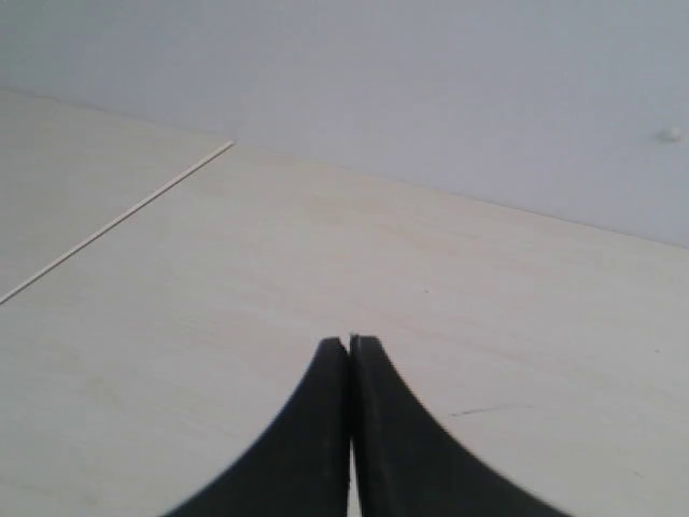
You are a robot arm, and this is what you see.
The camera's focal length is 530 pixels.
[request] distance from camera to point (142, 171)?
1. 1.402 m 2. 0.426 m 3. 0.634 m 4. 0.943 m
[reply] 3
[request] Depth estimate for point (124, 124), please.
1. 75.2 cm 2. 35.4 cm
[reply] 1
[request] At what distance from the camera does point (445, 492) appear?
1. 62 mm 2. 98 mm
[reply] 1
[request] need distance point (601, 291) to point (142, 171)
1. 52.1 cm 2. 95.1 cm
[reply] 1
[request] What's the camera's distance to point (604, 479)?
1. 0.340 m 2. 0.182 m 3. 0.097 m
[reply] 1
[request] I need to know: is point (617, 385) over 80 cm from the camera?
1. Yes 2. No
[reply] 2
